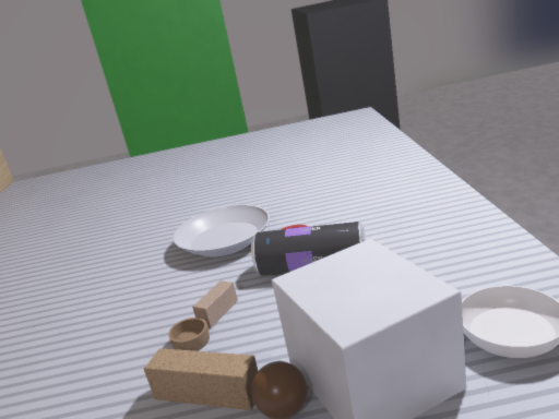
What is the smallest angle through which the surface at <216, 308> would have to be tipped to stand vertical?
1°.
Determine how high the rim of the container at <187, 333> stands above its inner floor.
12 millimeters.
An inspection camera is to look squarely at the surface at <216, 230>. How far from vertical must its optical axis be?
2°.
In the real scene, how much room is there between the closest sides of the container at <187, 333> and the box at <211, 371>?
34 millimeters.
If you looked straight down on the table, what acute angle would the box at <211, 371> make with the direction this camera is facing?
67°.
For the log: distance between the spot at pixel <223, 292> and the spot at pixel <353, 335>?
246 millimeters.
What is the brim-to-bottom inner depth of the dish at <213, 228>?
20 millimeters.
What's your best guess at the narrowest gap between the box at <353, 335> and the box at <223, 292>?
115 millimeters.
